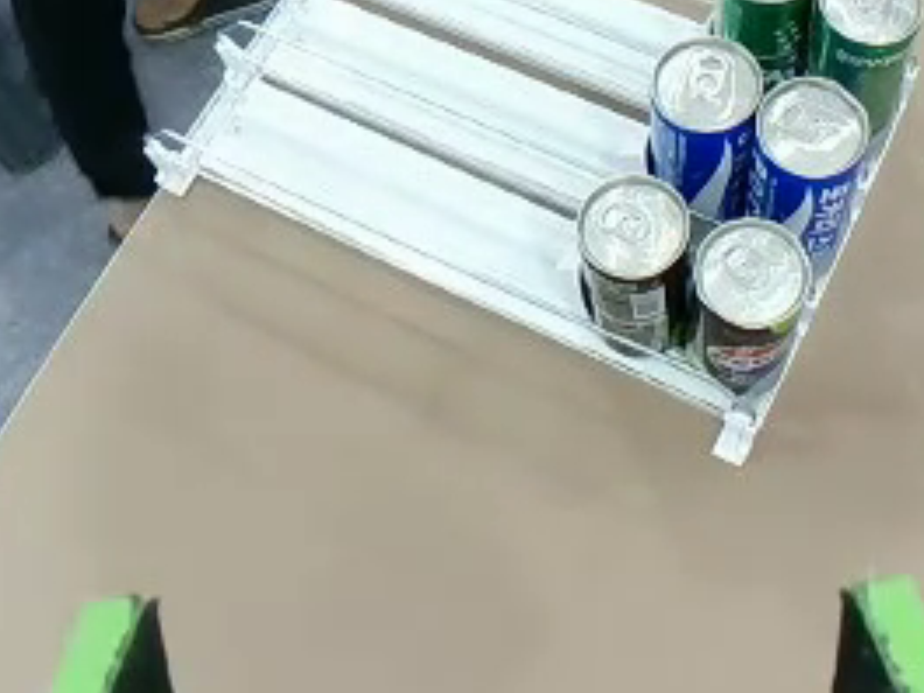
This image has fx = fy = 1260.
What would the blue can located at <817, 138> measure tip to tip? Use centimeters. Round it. 7
